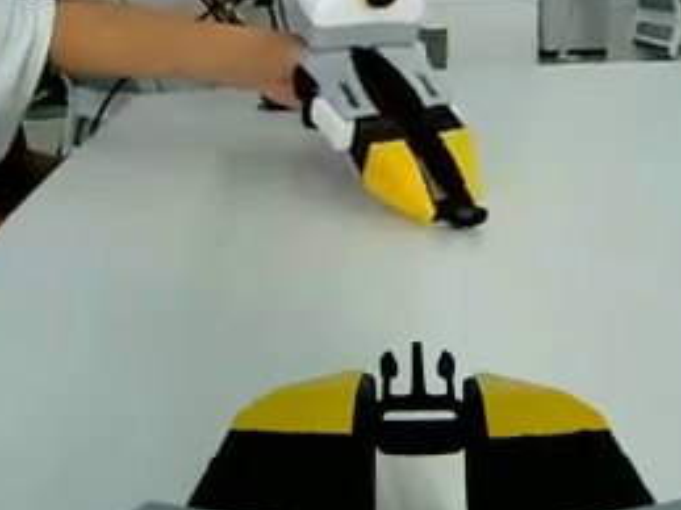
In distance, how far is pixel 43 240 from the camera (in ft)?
1.019

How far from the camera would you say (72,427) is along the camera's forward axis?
179 mm

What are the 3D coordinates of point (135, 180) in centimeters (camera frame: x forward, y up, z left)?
(39.0, 4.9, 15.3)

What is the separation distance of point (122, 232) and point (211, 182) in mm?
83

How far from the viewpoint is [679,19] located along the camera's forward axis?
8.593ft

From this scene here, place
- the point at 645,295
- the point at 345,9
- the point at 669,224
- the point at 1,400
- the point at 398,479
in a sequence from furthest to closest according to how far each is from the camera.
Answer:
the point at 345,9, the point at 669,224, the point at 645,295, the point at 1,400, the point at 398,479

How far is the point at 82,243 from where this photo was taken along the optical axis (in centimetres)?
30.6

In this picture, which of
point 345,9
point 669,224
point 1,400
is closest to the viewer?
point 1,400

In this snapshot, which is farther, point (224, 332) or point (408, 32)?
point (408, 32)

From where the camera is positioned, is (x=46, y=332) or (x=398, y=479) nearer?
(x=398, y=479)

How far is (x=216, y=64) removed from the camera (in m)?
0.401

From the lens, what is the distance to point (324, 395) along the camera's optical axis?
109mm

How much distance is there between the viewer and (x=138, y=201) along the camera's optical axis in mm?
355

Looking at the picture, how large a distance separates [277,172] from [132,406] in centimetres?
22.9

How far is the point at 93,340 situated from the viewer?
22.6 cm

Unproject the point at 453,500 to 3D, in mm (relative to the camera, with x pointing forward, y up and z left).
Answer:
(148, -72, -29)

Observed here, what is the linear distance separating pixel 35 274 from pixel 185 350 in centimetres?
12.0

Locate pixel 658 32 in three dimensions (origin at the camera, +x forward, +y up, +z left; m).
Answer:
(2.838, 1.330, -1.975)

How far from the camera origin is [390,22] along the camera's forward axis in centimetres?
32.9

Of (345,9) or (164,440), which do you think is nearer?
(164,440)

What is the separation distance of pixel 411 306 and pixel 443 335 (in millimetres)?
23

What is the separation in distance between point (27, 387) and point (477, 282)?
0.200 metres

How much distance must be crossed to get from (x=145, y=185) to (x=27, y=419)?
230mm
